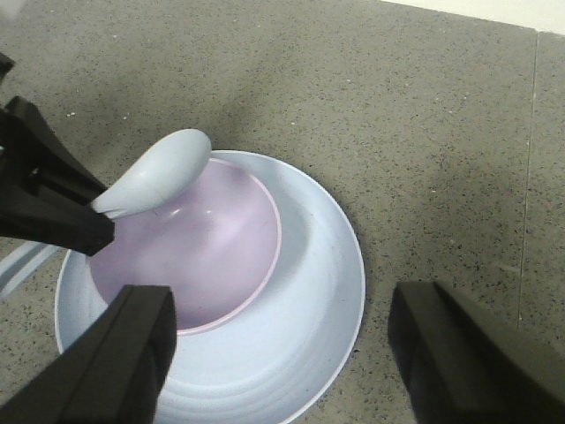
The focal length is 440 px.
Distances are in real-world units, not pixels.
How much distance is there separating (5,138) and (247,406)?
21.4cm

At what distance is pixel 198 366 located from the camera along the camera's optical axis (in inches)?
12.23

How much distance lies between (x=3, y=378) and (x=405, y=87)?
0.433 m

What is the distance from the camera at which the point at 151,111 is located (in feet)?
1.464

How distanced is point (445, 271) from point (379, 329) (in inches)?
2.90

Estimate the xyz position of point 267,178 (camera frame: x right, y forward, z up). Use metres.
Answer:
(-0.014, 0.373, 0.016)

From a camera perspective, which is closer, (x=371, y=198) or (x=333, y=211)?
(x=333, y=211)

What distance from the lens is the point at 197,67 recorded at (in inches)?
18.87

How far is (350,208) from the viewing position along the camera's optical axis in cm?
38.1

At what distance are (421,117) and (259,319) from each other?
255mm

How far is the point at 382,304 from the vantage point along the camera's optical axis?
0.338m

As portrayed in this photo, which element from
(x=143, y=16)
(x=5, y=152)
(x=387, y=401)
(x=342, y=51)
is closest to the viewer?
(x=5, y=152)

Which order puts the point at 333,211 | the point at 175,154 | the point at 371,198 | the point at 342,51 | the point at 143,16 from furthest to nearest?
the point at 143,16 → the point at 342,51 → the point at 371,198 → the point at 333,211 → the point at 175,154

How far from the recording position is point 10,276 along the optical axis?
23.2 centimetres

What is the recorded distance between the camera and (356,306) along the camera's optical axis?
308 mm

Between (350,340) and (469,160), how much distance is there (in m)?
0.216

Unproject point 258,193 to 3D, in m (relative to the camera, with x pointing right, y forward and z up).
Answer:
(-0.019, 0.329, 0.003)

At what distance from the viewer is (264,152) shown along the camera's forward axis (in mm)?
416

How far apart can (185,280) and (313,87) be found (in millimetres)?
243

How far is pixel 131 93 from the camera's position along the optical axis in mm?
461

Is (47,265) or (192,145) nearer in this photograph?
(192,145)

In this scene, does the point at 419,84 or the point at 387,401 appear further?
the point at 419,84

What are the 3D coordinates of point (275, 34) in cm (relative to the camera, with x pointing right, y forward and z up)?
(-0.9, 50.7, 19.0)
